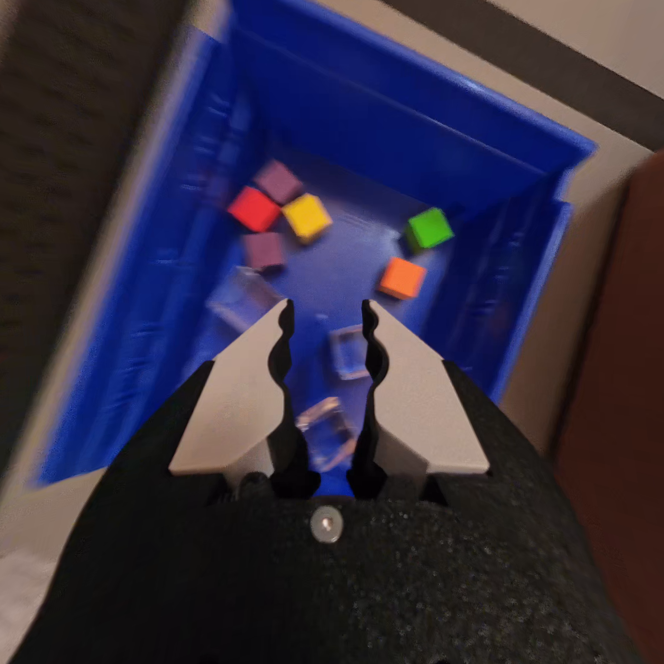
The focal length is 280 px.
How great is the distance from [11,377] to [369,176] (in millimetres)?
326

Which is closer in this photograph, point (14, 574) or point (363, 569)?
point (363, 569)

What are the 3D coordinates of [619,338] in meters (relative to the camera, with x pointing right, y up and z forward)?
(0.232, -0.005, 0.225)

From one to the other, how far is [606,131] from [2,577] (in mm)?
697

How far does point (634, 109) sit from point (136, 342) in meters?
0.466

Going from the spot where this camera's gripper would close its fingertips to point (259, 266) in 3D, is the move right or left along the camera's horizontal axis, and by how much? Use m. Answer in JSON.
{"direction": "left", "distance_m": 0.056}

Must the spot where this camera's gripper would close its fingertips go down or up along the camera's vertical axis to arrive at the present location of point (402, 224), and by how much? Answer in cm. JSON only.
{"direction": "up", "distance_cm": 8.0}

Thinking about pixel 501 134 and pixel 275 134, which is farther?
pixel 275 134

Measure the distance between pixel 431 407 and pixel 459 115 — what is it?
0.174 metres

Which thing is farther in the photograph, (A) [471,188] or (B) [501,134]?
(A) [471,188]

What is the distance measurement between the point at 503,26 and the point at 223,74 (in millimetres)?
266

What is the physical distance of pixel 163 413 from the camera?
75 millimetres

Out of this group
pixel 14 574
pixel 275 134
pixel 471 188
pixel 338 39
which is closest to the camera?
pixel 338 39

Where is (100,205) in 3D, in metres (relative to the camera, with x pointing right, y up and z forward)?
(-0.182, 0.099, 0.219)

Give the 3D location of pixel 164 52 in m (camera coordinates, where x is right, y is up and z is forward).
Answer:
(-0.131, 0.219, 0.219)

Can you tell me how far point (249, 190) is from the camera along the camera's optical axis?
0.212 m

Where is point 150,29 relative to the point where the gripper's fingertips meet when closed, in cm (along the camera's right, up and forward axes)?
(-13.5, 21.1, 5.6)

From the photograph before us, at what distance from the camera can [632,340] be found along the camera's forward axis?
213mm

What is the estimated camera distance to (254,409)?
7.6 centimetres

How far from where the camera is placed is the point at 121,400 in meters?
0.176

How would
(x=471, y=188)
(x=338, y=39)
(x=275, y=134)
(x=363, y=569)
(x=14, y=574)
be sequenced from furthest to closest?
(x=14, y=574) → (x=275, y=134) → (x=471, y=188) → (x=338, y=39) → (x=363, y=569)

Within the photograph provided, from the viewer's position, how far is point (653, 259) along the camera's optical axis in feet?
0.700

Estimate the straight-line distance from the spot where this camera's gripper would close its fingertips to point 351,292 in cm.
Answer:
9.8

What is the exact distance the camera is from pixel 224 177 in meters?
0.193

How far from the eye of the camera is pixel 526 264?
163mm

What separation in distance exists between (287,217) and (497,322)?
0.182m

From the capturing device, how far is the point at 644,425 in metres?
0.187
